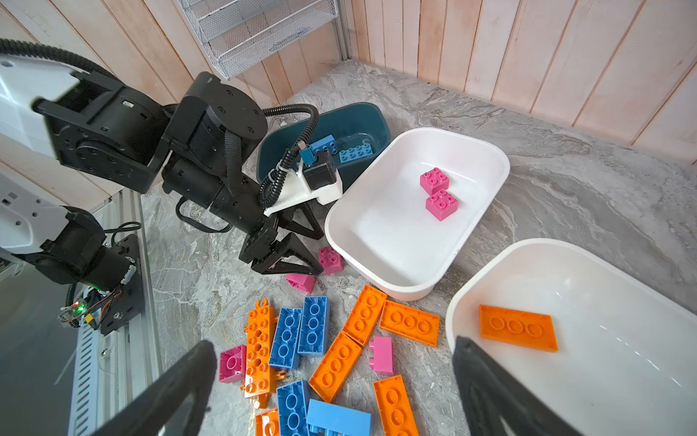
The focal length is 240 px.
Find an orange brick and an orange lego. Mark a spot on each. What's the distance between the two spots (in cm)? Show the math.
Orange brick: pixel (390, 392), depth ≈ 25.5 cm
Orange lego: pixel (526, 329), depth ≈ 24.8 cm
Gap across the image ≈ 15.2 cm
Depth gap = 25.5 - 24.8 = 0.7 cm
Total distance = √(gap across the image² + depth gap²) = √(15.2² + 0.7²) = 15.2 cm
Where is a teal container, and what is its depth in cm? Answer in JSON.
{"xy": [354, 123], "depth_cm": 50.6}
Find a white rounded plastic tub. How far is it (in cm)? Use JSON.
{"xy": [388, 237], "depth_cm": 36.8}
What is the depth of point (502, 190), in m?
0.36
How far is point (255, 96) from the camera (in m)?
0.74
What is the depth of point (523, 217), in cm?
33.3
